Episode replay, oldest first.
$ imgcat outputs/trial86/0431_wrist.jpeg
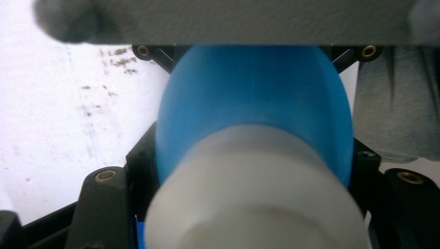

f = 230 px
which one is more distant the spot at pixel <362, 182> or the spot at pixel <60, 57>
The spot at pixel <60, 57>.

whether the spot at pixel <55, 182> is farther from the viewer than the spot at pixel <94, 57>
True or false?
True.

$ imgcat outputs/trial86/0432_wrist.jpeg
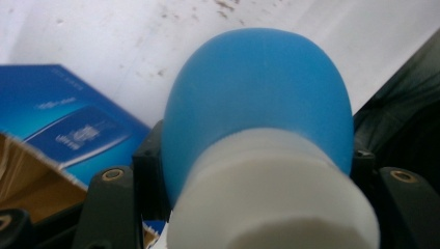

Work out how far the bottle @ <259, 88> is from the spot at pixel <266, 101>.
0.2 inches.

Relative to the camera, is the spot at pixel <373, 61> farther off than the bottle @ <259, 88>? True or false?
True.

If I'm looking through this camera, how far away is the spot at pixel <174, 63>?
12.4 inches.

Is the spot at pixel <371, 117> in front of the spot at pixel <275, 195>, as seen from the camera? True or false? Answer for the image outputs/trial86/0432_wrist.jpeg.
False.

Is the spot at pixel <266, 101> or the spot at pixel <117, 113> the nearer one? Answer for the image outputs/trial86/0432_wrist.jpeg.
The spot at pixel <266, 101>.

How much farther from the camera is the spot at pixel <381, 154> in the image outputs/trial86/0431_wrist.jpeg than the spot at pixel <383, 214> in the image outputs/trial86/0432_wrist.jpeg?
10.6 inches.

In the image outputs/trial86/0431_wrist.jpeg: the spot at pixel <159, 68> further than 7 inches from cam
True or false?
True.

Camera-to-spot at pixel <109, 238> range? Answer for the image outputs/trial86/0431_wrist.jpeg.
2.2 inches.

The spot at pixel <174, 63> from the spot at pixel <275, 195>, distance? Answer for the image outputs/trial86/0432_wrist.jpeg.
11.5 inches.

